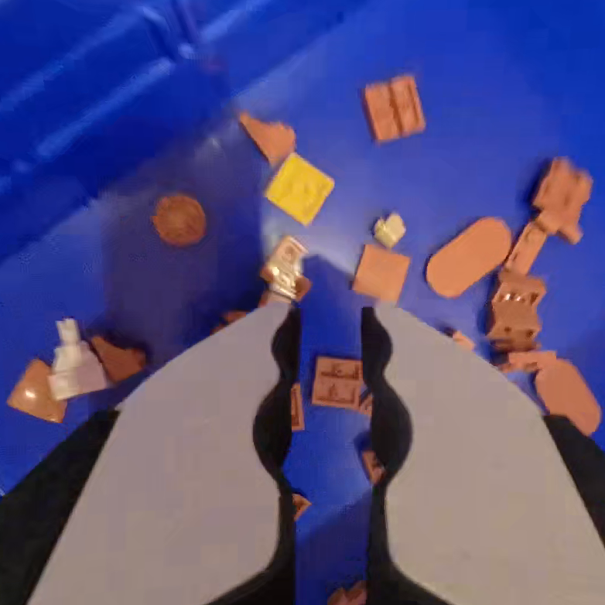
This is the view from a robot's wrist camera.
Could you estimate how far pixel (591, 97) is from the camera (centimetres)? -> 20.9 centimetres
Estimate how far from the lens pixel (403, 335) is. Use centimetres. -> 11.3 centimetres
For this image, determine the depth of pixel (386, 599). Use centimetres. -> 6.9 centimetres
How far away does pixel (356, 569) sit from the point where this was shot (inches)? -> 8.6 inches
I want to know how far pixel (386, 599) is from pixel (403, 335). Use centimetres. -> 5.3 centimetres
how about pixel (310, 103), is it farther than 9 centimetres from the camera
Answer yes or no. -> yes
